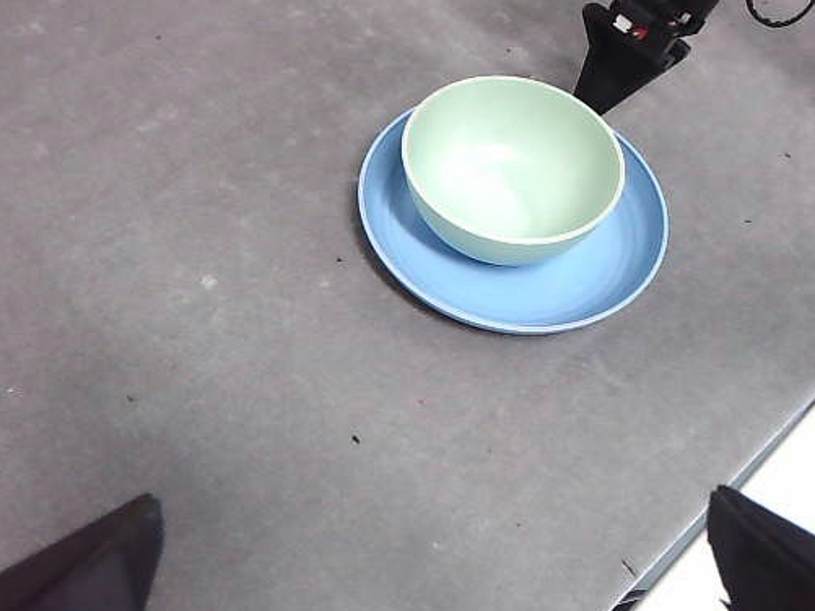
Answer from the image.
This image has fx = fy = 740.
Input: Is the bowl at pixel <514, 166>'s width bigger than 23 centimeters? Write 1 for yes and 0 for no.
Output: 0
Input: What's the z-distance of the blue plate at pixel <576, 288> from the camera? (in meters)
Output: roughly 0.460 meters
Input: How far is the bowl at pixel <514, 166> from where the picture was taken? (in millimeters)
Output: roughly 508 millimeters
